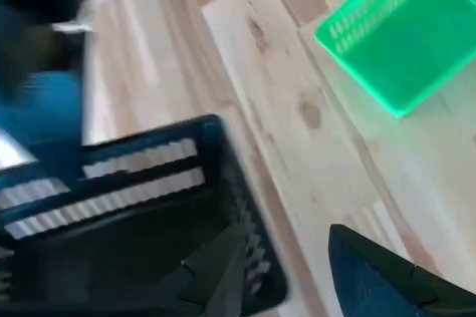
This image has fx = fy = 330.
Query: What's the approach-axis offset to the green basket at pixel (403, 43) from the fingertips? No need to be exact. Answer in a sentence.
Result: Ignoring sideways offset, the green basket at pixel (403, 43) is ahead of the fingertips along the approach axis by 25 cm.
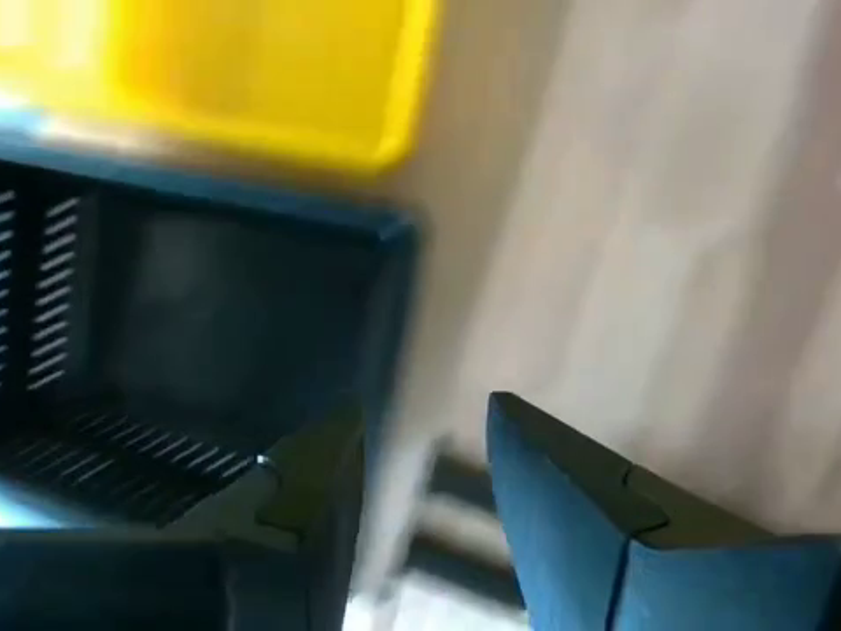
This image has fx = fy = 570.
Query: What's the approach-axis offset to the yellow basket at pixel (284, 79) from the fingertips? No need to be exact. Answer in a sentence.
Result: Ignoring sideways offset, the yellow basket at pixel (284, 79) is ahead of the fingertips along the approach axis by 28 cm.
